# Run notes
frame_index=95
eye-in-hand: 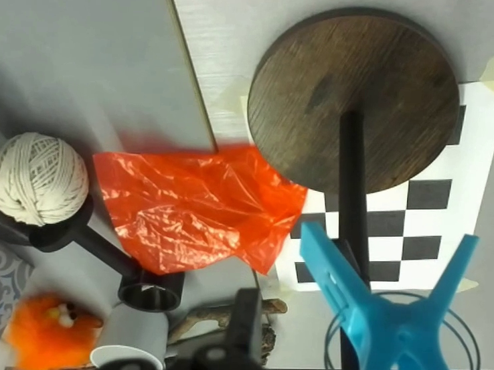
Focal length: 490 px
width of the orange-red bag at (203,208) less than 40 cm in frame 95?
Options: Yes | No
Yes
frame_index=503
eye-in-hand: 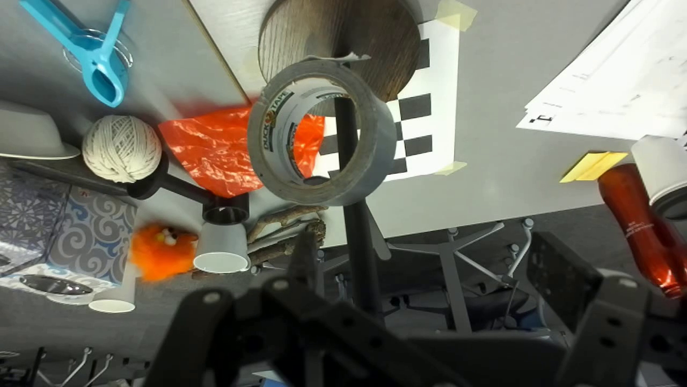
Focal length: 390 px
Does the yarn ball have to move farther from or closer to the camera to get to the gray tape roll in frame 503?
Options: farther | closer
closer
